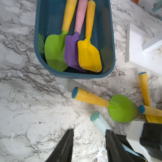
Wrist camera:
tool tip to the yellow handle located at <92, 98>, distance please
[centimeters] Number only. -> 11.9
